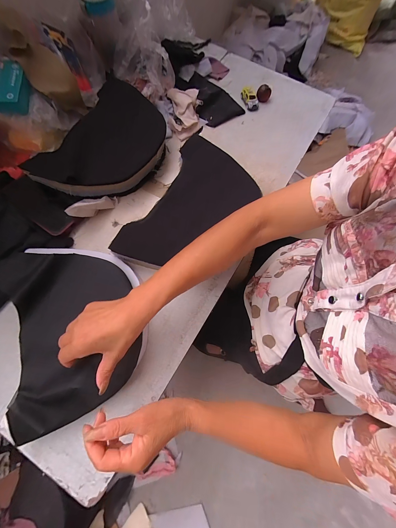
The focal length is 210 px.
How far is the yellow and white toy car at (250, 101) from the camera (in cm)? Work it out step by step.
Endpoints: (245, 87), (255, 111)
True size ≈ 6.6 cm
Size in the image = √((255 − 245)² + (111 − 87)²) = 26 px
Depth = focal length × true size ÷ size in the image = 210 × 6.6 ÷ 26 = 53.3 cm
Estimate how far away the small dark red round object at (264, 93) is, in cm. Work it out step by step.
Endpoints: (264, 84), (264, 103)
True size ≈ 5.0 cm
Size in the image = 103 − 84 = 19 px
Depth = focal length × true size ÷ size in the image = 210 × 5.0 ÷ 19 = 55.3 cm
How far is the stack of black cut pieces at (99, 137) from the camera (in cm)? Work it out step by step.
Endpoints: (39, 183), (136, 88)
True size ≈ 28.3 cm
Size in the image = √((136 − 39)² + (183 − 88)²) = 136 px
Depth = focal length × true size ÷ size in the image = 210 × 28.3 ÷ 136 = 43.7 cm
